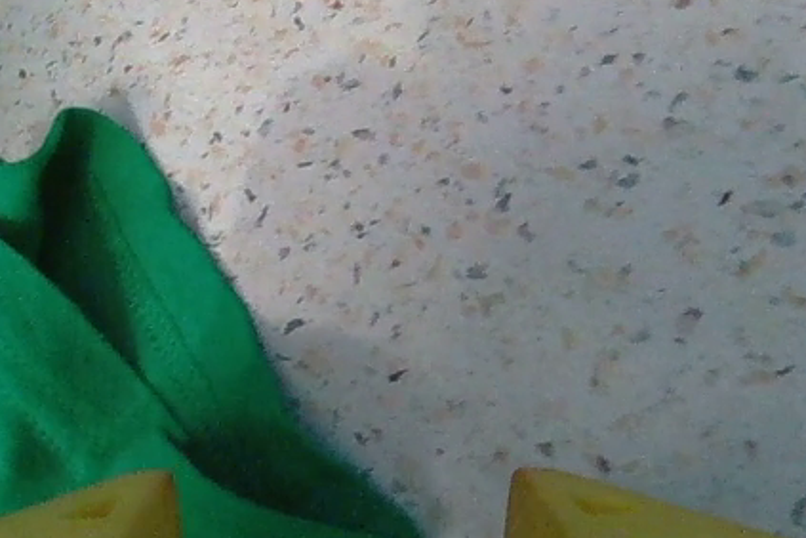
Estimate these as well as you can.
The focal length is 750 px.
How far forward is the shirt at [80, 340], measured from the fingertips along where the gripper points? (in m)
Around 0.055 metres forward.

Check whether the end effector's approach axis comes within 0.028 metres of the shirt at [80, 340].
no

